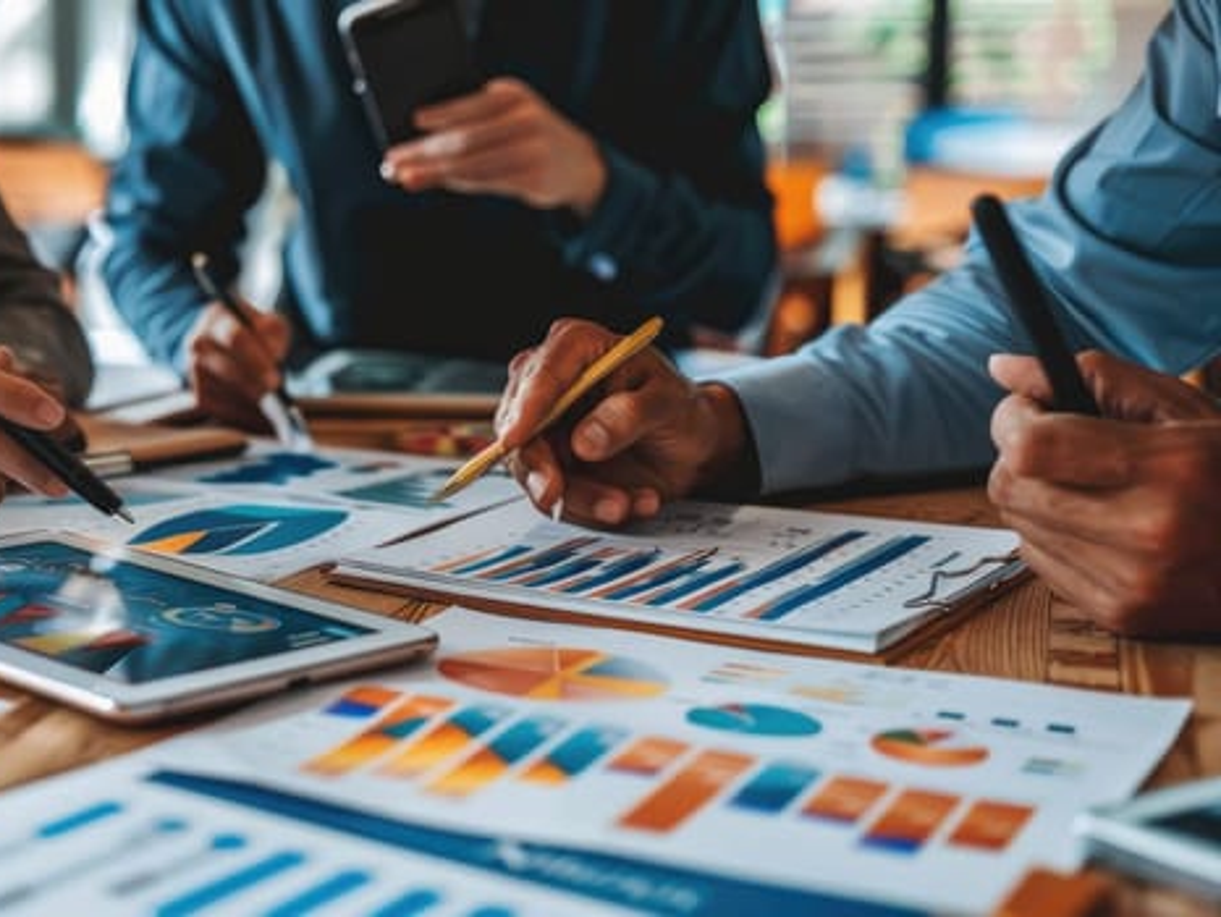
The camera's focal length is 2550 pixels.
Q1. Give me a length estimate for the printed chart document @ (x=708, y=569).
A1. Approx. 267 millimeters.

Q2. Which has the lower depth value, the tablet @ (x=103, y=622) or the yellow pencil @ (x=556, y=407)?
A2. The tablet.

Q3. Range to the printed chart document @ (x=708, y=569)?
A3. Approx. 1017 millimeters.

